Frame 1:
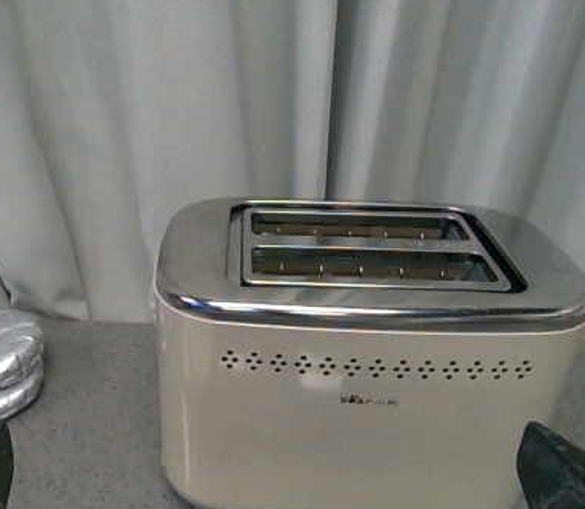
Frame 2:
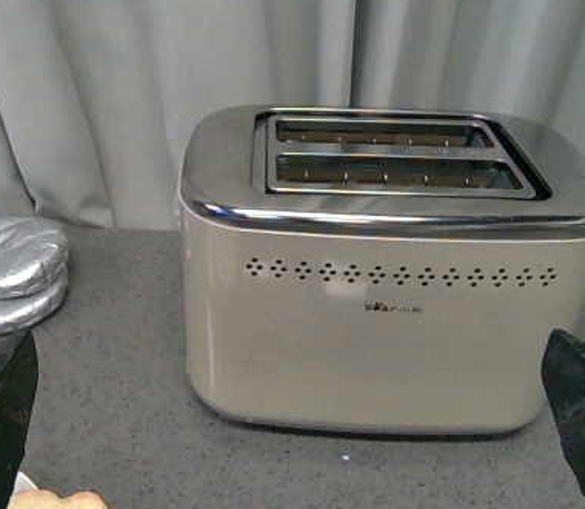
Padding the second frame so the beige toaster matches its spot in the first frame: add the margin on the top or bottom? top
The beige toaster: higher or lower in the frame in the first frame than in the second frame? lower
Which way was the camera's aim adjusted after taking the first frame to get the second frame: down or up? down
